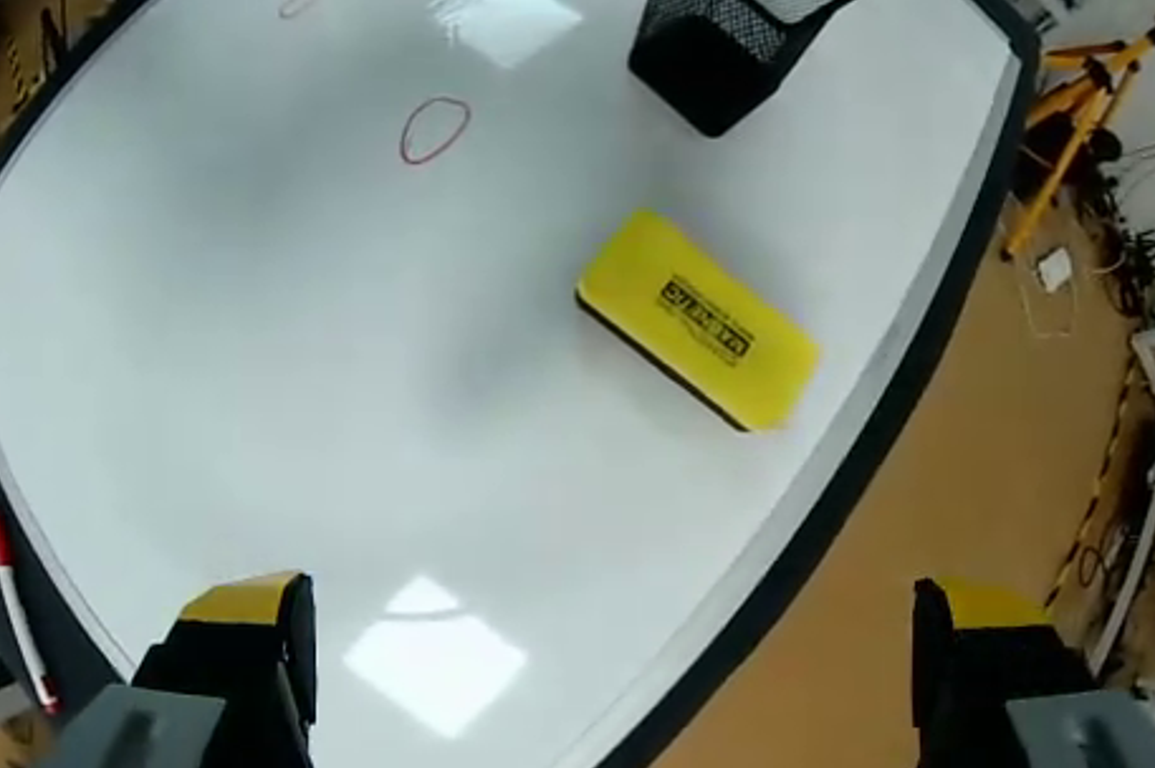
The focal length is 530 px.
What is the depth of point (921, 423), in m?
1.18
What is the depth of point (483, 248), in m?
0.24
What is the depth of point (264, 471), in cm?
20.7
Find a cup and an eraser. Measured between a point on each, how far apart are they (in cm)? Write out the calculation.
Cup: pixel (734, 13), depth ~ 19.1 cm
Eraser: pixel (696, 319), depth ~ 22.8 cm
Gap across the image ~ 13.2 cm
Depth gap = 22.8 - 19.1 = 3.7 cm
Total distance = sqrt(gap across the image**2 + depth gap**2) = sqrt(13.2**2 + 3.7**2) = 13.7 cm
